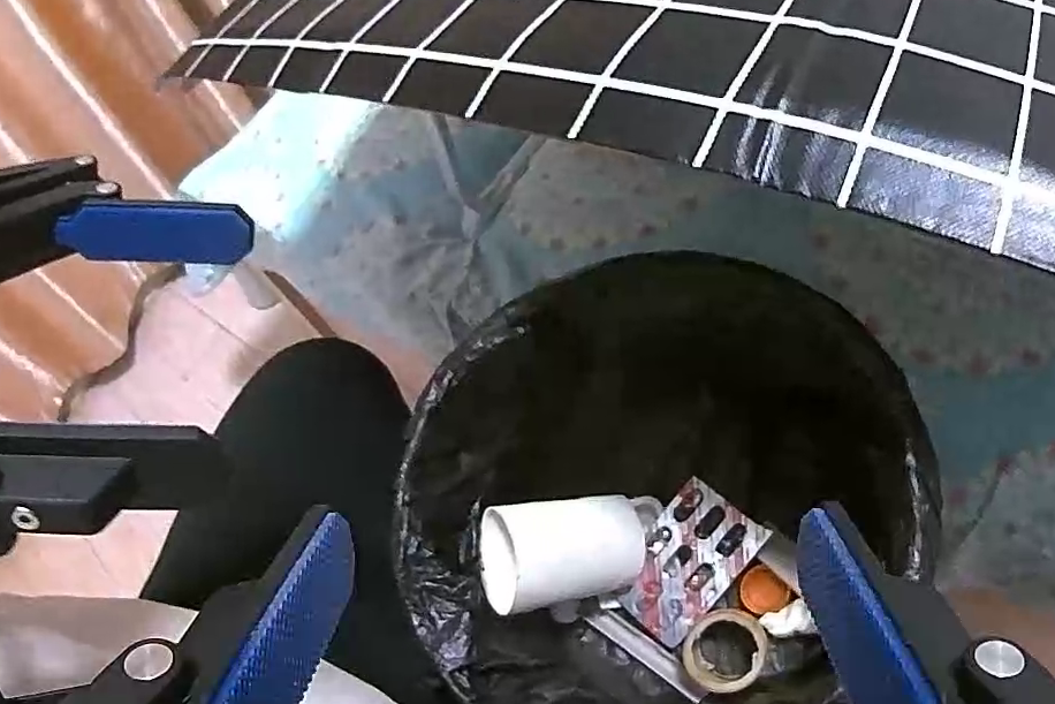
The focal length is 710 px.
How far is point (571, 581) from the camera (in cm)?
36.1
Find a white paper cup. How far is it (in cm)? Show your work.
Location: (546, 553)
Edge pixels: (557, 500), (568, 601)
Span in pixels = sqrt((568 - 557)^2 + (601 - 500)^2) = 102 px
True span ≈ 5.5 cm
Depth = focal length * true span / span in pixels = 710 * 5.5 / 102 = 38.3 cm
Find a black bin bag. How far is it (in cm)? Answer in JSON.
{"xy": [636, 376], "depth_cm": 40.4}
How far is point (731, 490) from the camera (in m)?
0.422
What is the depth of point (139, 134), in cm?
118.1
